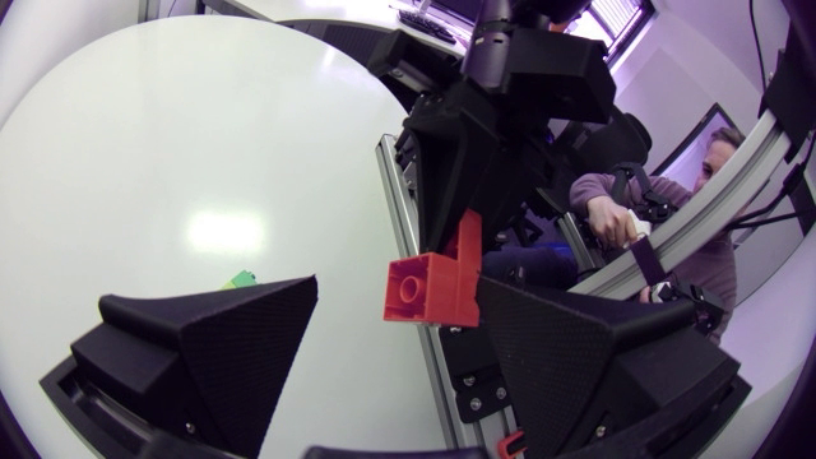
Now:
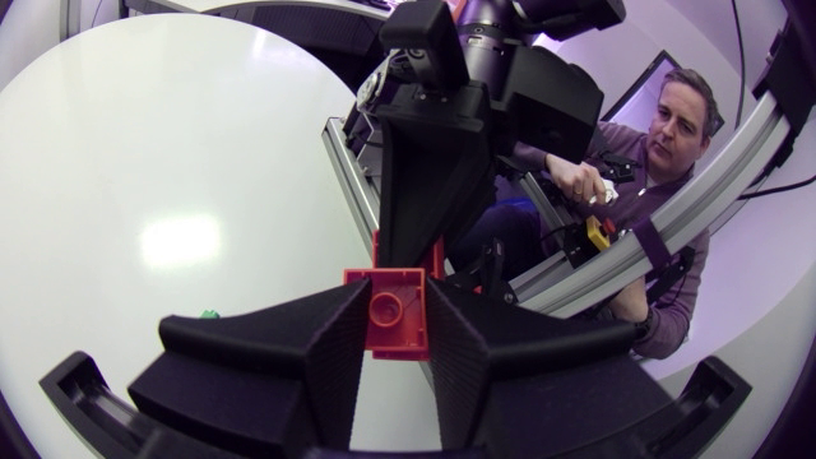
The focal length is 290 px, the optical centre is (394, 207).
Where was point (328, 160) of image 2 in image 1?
[378, 173]
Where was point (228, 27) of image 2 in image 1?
[300, 39]
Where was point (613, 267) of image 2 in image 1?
[614, 286]
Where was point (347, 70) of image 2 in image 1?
[406, 95]
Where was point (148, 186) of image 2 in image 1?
[211, 165]
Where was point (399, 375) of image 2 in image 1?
[406, 374]
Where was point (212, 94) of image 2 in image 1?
[280, 99]
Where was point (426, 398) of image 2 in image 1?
[426, 402]
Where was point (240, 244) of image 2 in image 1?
[286, 229]
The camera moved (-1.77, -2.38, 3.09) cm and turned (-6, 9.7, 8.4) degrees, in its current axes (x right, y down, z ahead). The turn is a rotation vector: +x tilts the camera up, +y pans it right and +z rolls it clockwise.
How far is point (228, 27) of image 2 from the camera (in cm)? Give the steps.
Same point in image 1: (300, 39)
Lens distortion: too large to triangulate
Estimated depth ≈ 52.2 cm
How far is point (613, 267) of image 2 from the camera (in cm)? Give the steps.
Same point in image 1: (614, 286)
Lens distortion: too large to triangulate
Estimated depth ≈ 15.1 cm
